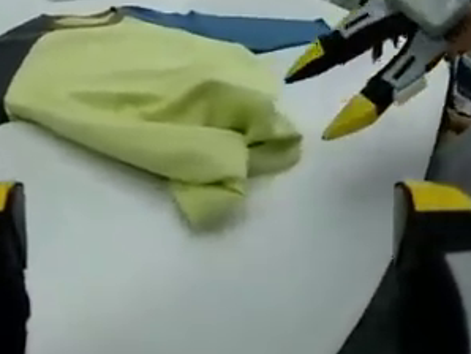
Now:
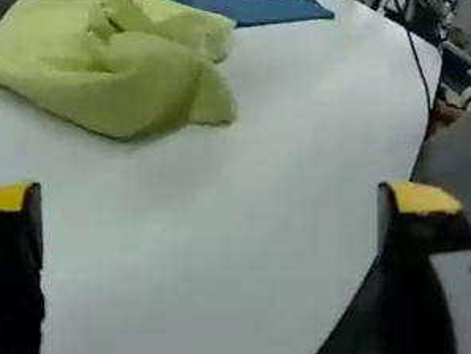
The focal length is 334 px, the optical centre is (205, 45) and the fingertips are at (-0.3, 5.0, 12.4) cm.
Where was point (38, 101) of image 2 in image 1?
[74, 137]
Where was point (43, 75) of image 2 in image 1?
[76, 110]
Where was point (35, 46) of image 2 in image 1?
[64, 82]
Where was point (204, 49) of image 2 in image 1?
[229, 80]
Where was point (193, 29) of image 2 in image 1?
[215, 60]
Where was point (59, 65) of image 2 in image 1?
[90, 101]
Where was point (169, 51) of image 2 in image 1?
[198, 85]
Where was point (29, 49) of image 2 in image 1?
[58, 86]
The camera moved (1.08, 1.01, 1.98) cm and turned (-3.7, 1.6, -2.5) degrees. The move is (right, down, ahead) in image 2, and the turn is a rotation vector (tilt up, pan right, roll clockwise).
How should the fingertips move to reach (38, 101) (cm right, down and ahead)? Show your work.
In image 1: (74, 137)
Lens distortion: too large to triangulate
Estimated depth ≈ 23.2 cm
Right of the camera ≈ -12.9 cm
Down from the camera ≈ 4.4 cm
Offset = (right, down, depth) - fingertips = (-12.9, 4.4, 23.2) - (-0.3, 5.0, 12.4) = (-12.6, -0.6, 10.8) cm
Is that point where the fingertips would close? no
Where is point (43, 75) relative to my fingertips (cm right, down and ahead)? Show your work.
In image 1: (76, 110)
Lens distortion: too large to triangulate
Estimated depth ≈ 24.2 cm
Right of the camera ≈ -12.9 cm
Down from the camera ≈ 2.3 cm
Offset = (right, down, depth) - fingertips = (-12.9, 2.3, 24.2) - (-0.3, 5.0, 12.4) = (-12.6, -2.7, 11.8) cm
Is that point where the fingertips would close? no
